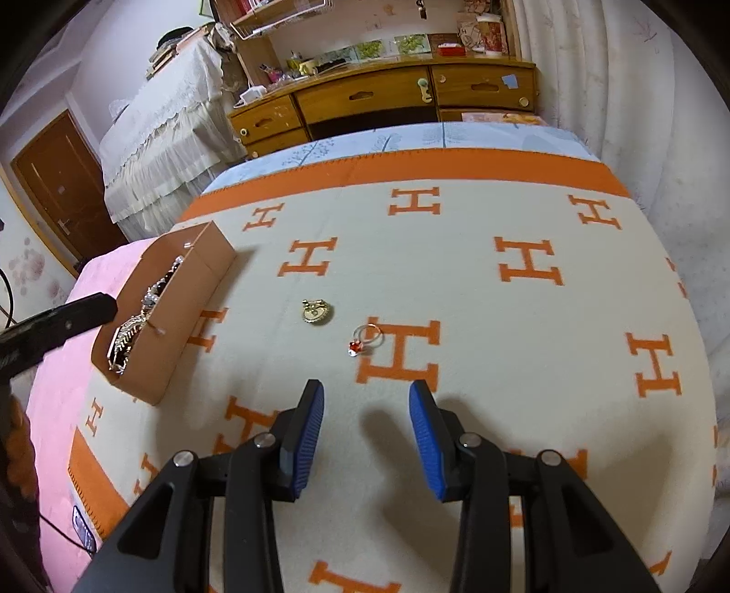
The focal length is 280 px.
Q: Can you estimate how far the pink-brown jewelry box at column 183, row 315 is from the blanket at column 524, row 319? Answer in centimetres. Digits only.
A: 26.3
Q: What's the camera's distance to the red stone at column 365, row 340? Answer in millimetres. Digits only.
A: 170
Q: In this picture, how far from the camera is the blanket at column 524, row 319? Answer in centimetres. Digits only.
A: 14.8
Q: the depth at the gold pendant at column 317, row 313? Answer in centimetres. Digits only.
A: 18.7
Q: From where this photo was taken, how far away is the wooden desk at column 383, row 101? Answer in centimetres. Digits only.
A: 74.3
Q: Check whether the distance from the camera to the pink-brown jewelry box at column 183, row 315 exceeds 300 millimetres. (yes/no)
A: No.
